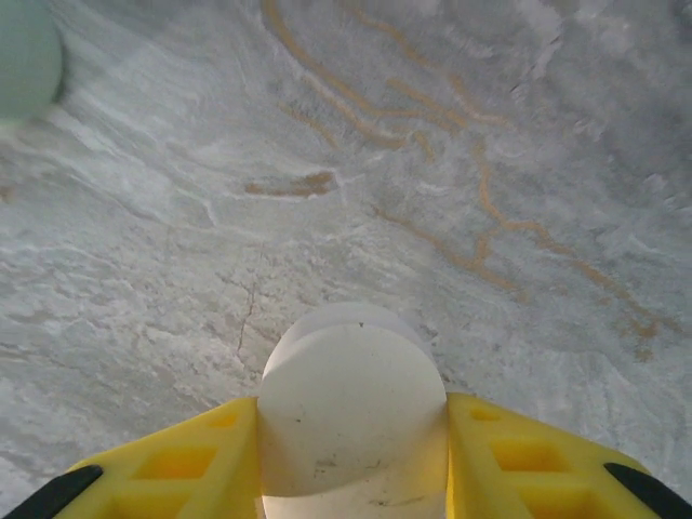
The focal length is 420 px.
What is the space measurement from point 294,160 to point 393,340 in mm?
54

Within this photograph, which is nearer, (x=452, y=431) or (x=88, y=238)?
(x=452, y=431)

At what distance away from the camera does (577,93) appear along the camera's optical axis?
0.345 feet

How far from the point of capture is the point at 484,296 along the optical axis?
0.374ft

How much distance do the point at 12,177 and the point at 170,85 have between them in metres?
0.05

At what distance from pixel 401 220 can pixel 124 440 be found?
0.338 feet

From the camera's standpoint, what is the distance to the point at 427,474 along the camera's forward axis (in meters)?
0.08

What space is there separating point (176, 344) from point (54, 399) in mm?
41

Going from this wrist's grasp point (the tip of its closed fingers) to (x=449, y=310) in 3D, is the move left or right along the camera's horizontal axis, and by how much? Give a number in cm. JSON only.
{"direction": "right", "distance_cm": 2.7}

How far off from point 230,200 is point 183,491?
72 millimetres

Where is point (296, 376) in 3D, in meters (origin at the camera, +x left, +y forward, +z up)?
(0.010, 0.084, -0.023)

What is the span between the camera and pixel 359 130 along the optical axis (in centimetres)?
10.8

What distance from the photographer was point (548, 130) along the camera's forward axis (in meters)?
0.11

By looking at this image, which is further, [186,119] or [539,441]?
[186,119]

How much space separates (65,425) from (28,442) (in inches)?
0.51

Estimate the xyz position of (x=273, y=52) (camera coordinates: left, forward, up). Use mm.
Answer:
(19, 105, 52)

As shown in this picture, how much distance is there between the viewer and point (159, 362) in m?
0.12

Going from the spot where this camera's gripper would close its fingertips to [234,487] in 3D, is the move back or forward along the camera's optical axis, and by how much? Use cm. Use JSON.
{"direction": "back", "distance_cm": 2.9}

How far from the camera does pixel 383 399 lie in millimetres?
82

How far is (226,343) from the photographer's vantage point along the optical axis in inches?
4.64

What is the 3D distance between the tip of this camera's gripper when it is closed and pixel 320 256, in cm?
4.2

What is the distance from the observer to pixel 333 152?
109mm

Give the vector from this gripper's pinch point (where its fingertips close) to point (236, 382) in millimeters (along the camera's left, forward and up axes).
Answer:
(33, 26, 1)

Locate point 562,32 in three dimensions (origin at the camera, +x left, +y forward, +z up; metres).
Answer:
(-0.053, 0.103, 0.056)
